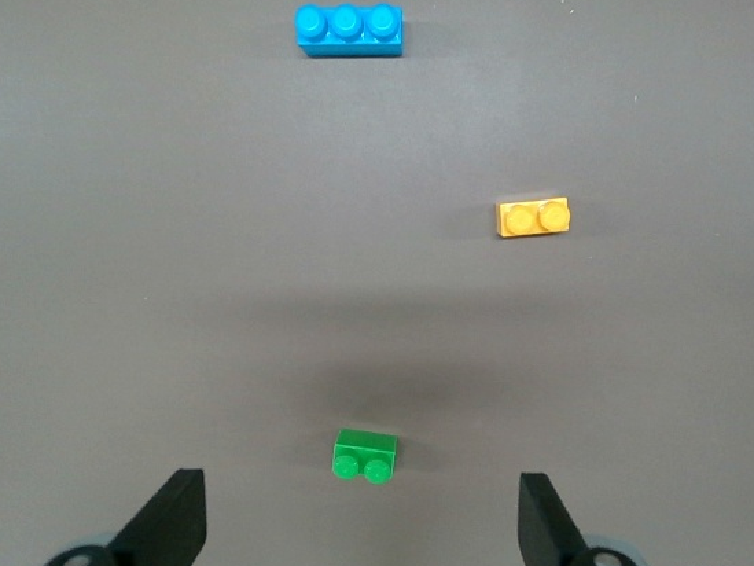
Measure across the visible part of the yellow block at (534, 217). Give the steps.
True span ≈ 6.3 cm
Edge pixels: (498, 221), (569, 214)
Span in the image = √((569 − 498)² + (221 − 214)²) = 71 px
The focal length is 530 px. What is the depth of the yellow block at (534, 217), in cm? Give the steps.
Distance from the camera = focal length × true span ÷ span in the image = 530 × 6.3 ÷ 71 = 47.0 cm
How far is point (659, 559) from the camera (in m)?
0.60
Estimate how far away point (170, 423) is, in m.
0.59
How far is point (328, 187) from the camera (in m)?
0.53
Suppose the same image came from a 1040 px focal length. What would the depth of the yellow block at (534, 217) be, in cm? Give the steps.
Distance from the camera = focal length × true span ÷ span in the image = 1040 × 6.3 ÷ 71 = 92.3 cm
